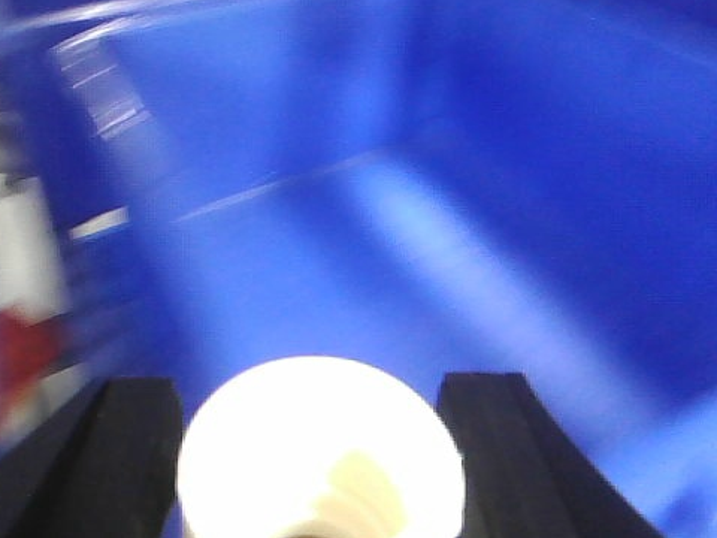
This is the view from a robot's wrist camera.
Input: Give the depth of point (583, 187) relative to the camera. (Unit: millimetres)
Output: 541 millimetres
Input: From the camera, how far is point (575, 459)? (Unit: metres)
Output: 0.094 metres
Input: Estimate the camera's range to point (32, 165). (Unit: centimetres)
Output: 52.0 centimetres
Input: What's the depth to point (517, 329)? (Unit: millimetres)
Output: 491 millimetres
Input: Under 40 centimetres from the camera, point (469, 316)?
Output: nope
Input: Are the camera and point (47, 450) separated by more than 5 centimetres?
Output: yep
